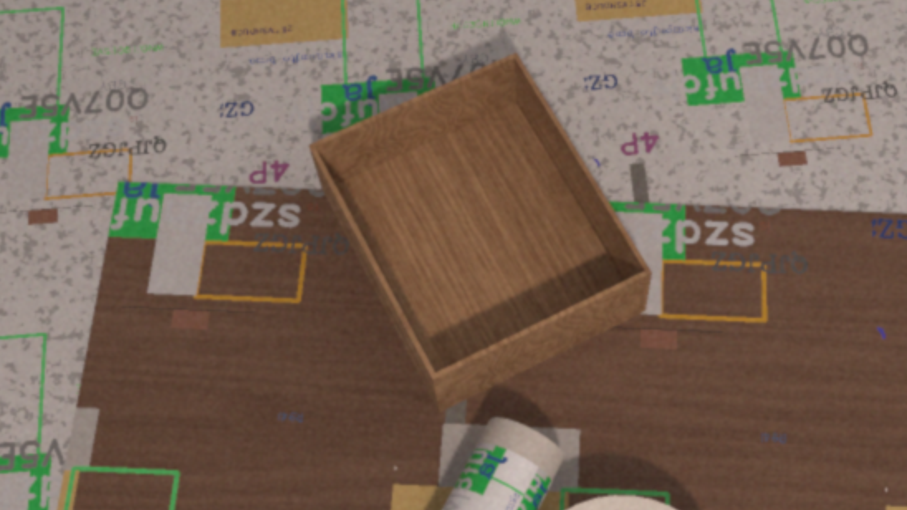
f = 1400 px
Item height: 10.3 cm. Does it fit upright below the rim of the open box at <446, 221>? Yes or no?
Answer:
No.
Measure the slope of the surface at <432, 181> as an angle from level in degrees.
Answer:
0°.
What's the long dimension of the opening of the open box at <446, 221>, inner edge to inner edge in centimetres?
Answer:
14.8 cm.
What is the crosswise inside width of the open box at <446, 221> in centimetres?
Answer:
12.2 cm.
